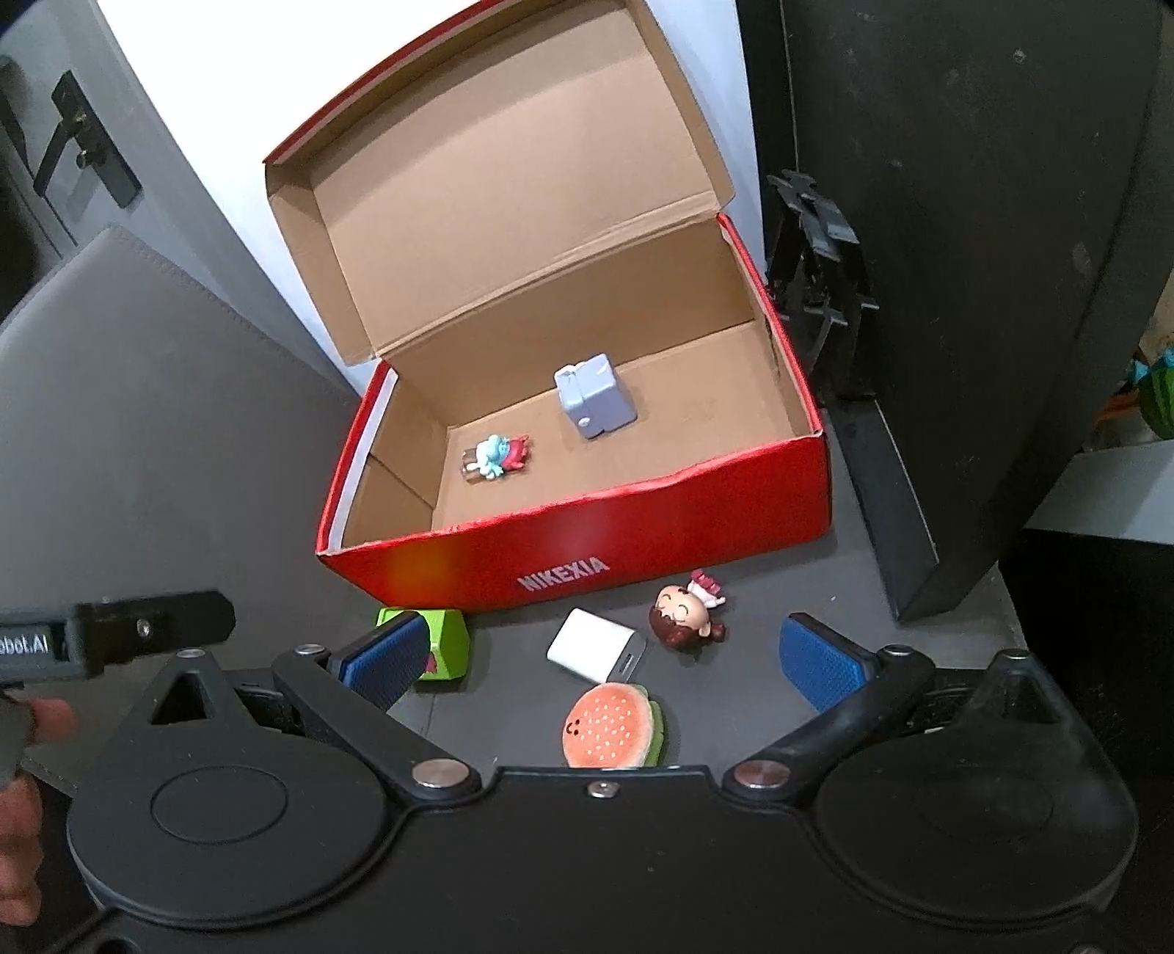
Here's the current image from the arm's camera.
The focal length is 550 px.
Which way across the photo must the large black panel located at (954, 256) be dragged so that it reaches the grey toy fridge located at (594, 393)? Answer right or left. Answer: left
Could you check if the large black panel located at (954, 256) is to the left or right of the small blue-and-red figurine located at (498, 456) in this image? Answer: right
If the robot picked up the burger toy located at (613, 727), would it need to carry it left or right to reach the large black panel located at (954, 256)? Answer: right
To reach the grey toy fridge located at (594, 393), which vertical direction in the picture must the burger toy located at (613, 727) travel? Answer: up
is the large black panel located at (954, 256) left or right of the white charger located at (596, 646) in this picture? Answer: right
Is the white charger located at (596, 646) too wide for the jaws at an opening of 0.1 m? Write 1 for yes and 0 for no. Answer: 0
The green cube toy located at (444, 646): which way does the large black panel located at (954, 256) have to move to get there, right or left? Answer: left
